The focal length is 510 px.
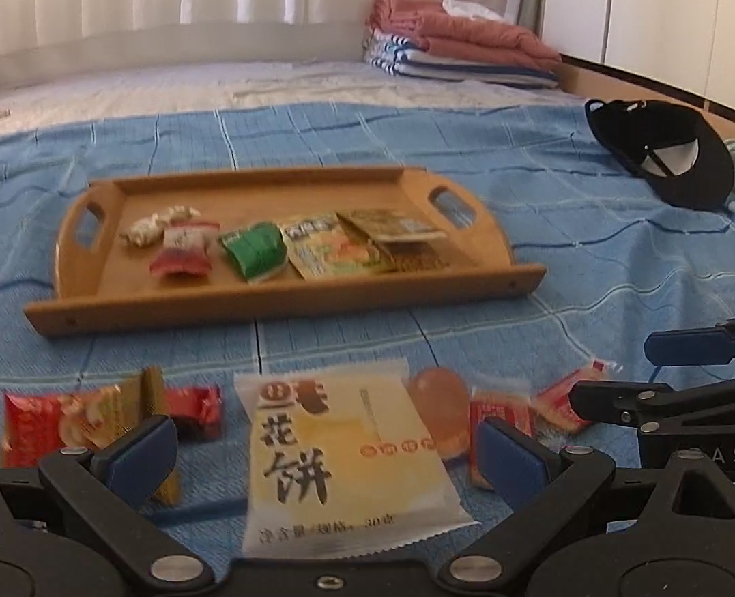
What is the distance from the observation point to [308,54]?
5.251 feet

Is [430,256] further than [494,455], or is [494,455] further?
[430,256]

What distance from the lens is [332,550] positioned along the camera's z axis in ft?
0.581

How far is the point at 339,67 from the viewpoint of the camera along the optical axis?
4.832ft

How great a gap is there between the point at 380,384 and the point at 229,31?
1.599 metres

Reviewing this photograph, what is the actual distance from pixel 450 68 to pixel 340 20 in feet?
1.569

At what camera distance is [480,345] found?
32.8 centimetres

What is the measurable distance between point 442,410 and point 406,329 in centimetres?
9.9

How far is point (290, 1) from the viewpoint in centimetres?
144.5

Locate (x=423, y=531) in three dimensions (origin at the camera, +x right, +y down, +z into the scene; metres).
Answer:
(0.023, 0.091, 0.185)

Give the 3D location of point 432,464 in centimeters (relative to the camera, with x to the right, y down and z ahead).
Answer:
(2.8, 7.0, 20.7)

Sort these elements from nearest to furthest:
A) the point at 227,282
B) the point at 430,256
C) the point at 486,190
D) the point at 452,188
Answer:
the point at 227,282
the point at 430,256
the point at 452,188
the point at 486,190

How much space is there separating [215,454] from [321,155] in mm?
496

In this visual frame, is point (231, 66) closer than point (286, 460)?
No

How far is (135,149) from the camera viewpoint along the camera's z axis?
2.090ft

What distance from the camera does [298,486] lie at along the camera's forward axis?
19.3 centimetres

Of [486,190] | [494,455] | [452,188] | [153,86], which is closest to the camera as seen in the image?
[494,455]

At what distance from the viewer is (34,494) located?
0.251 feet

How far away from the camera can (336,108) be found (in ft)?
2.805

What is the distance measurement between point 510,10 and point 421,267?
1.791m

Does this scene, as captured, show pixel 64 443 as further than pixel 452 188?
No

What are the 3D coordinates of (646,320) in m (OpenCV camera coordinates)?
(0.223, 0.017, 0.363)

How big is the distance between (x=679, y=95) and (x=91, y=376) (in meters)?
1.412
